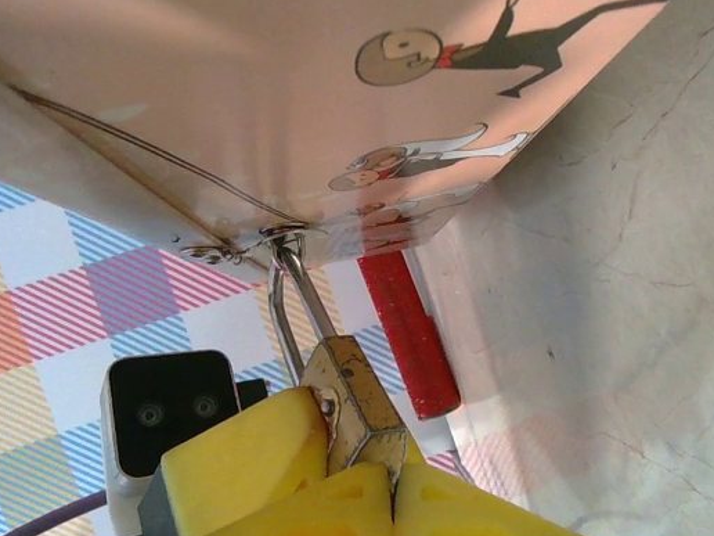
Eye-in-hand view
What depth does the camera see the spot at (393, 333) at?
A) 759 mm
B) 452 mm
B) 452 mm
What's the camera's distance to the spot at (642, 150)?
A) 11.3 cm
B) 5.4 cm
A) 11.3 cm
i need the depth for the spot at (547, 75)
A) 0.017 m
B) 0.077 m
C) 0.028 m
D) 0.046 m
B) 0.077 m
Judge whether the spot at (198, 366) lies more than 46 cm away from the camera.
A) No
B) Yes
A) No
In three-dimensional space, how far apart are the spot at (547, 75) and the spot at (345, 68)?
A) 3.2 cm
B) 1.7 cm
A) 3.2 cm
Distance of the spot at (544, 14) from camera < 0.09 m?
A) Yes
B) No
A) Yes
